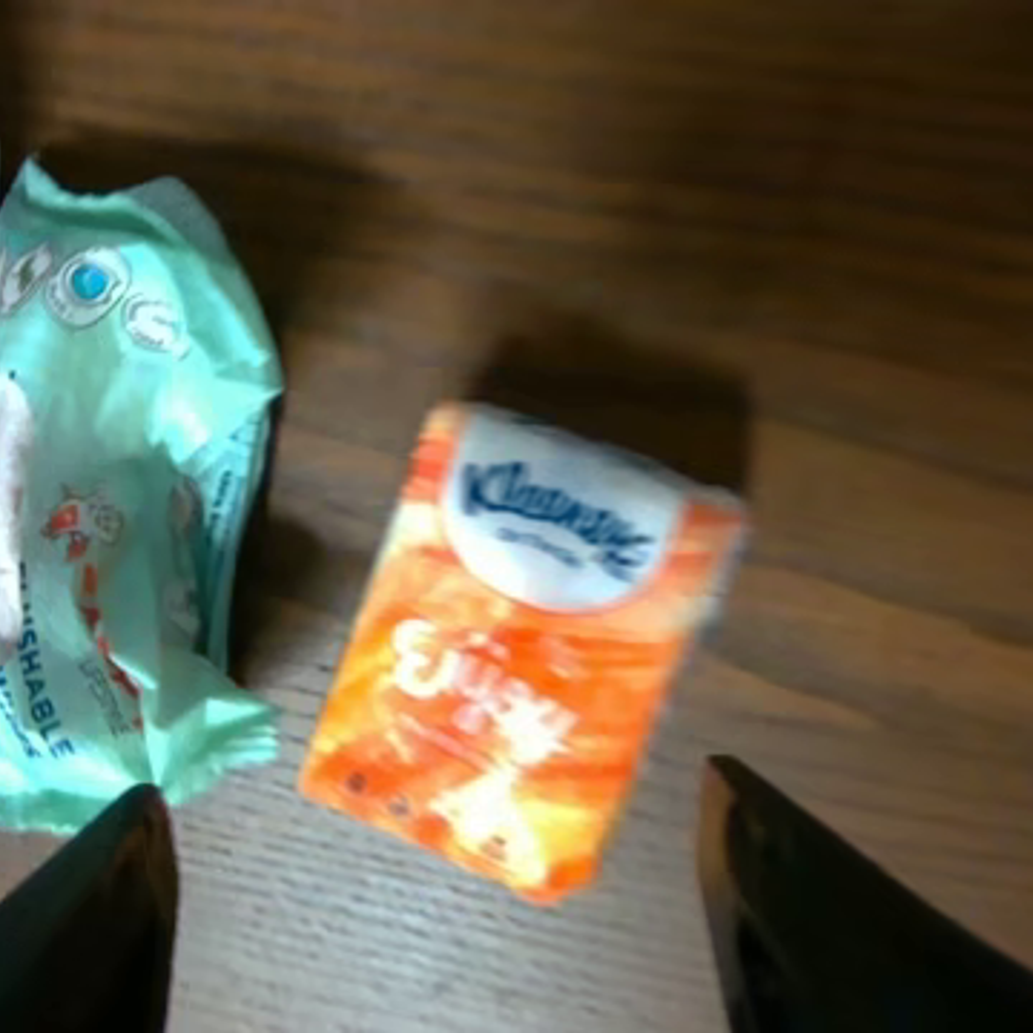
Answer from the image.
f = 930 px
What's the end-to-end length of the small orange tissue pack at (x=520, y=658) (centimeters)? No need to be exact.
7 centimeters end to end.
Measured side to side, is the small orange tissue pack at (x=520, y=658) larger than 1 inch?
Yep.
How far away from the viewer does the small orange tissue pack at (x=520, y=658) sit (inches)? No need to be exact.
Somewhere near 6 inches.
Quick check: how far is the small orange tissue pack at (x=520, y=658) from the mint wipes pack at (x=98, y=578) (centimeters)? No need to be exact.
About 7 centimeters apart.
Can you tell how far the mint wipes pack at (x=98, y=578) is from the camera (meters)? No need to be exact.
Depth: 0.15 meters.
